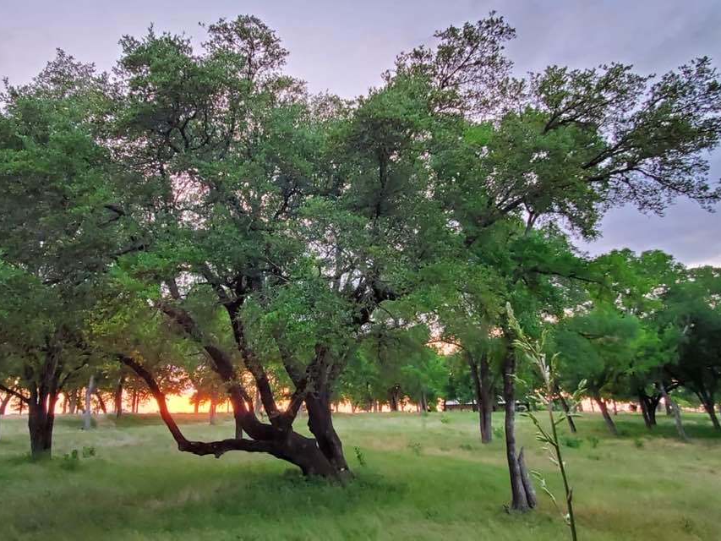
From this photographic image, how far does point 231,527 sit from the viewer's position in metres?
11.5

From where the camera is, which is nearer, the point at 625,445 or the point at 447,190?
the point at 447,190

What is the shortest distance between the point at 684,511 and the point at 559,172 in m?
8.90

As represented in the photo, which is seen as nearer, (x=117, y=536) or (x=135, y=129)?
(x=117, y=536)

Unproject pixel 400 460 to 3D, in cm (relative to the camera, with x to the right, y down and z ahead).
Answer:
(159, 799, 2282)

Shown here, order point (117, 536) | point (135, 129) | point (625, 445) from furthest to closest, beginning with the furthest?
point (625, 445) → point (135, 129) → point (117, 536)

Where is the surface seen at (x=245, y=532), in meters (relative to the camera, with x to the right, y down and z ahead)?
(-2.45, 5.53, 11.13)

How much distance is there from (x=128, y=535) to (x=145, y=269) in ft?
18.4

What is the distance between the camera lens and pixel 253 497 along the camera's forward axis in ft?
47.5

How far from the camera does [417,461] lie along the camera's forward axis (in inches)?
890

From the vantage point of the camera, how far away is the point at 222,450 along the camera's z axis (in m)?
15.7

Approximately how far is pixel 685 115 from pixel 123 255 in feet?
45.5

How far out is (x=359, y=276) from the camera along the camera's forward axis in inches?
501

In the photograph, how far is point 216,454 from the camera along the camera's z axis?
51.8 ft

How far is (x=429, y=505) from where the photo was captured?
13922 mm

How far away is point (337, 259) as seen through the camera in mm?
12044

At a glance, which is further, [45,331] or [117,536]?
[45,331]

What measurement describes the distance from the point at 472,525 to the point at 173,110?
461 inches

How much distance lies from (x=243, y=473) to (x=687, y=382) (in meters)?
36.6

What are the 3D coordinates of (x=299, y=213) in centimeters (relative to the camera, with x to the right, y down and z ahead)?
(-147, -135, 1256)

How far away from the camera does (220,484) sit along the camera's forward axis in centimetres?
1653

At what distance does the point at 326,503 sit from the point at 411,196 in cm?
819

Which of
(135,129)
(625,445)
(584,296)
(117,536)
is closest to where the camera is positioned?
(117,536)
